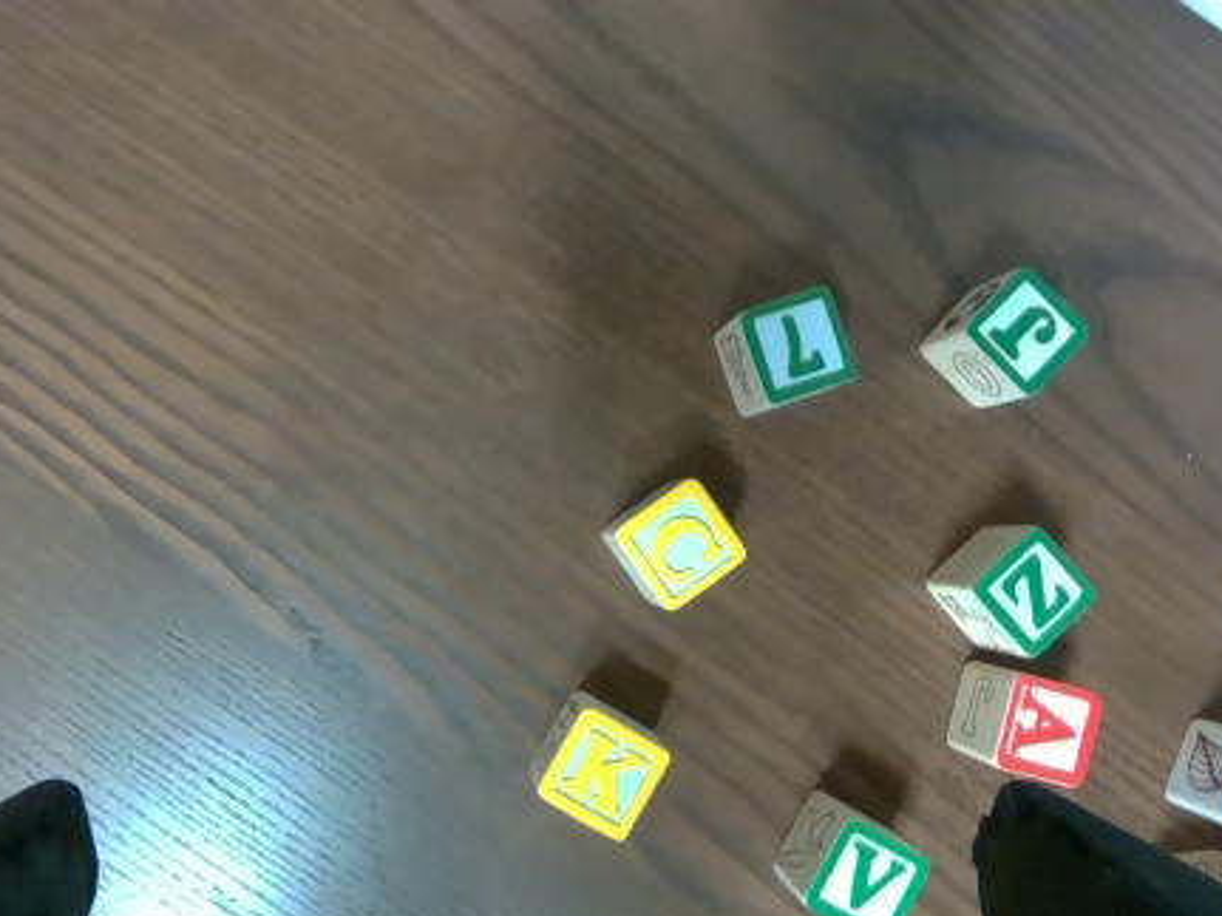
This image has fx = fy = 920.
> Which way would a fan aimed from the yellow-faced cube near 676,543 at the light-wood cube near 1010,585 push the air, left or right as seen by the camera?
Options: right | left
right
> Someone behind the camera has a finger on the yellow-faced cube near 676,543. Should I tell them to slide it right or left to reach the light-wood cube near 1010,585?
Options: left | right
right
